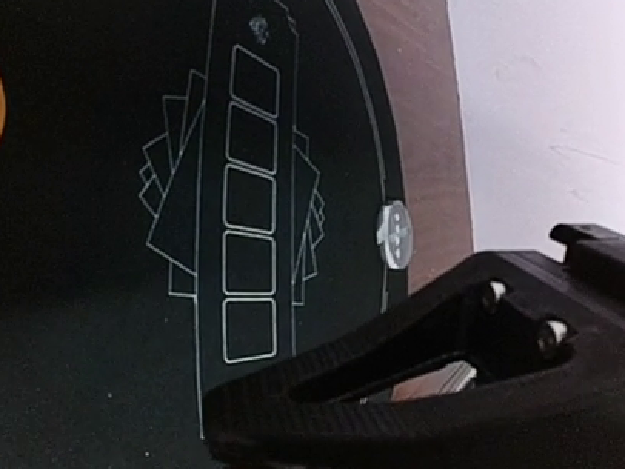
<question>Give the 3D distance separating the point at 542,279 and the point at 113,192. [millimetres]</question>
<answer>Roughly 169mm.</answer>
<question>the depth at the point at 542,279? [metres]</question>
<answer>The depth is 0.107m.</answer>
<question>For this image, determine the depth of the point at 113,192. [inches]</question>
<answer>8.1in, roughly.</answer>
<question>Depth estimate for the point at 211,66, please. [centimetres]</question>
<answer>The point at 211,66 sits about 26.3cm away.</answer>
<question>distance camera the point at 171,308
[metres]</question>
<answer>Roughly 0.231m.</answer>
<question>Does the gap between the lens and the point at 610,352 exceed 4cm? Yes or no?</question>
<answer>yes</answer>
